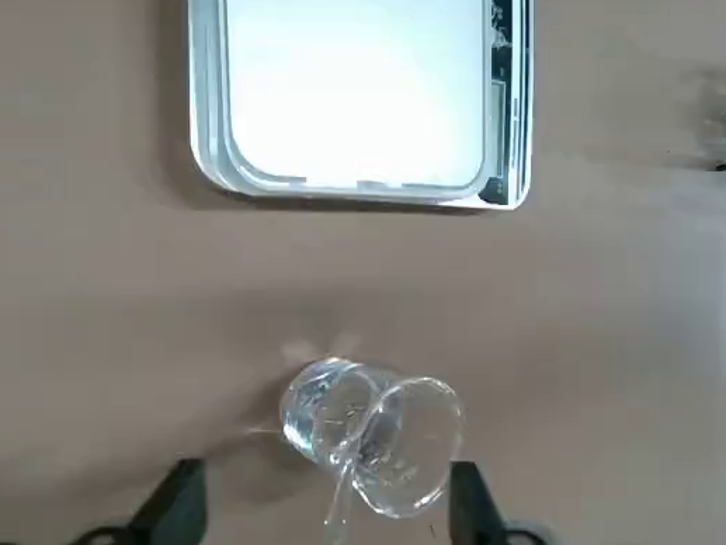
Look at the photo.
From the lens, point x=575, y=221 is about 38.9 cm away.
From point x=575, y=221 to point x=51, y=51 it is 32.7 cm.
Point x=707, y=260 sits 50.2 cm from the camera.
